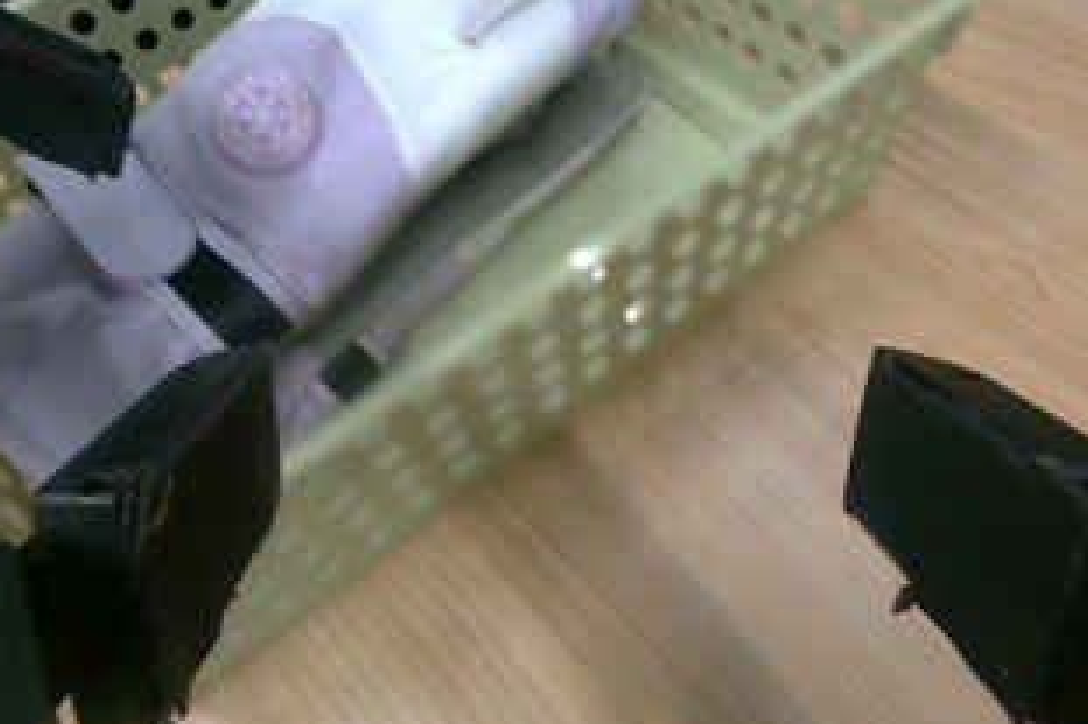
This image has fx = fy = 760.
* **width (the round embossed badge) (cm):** 2.7
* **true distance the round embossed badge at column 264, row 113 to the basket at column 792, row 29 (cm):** 16.6
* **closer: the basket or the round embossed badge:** round embossed badge
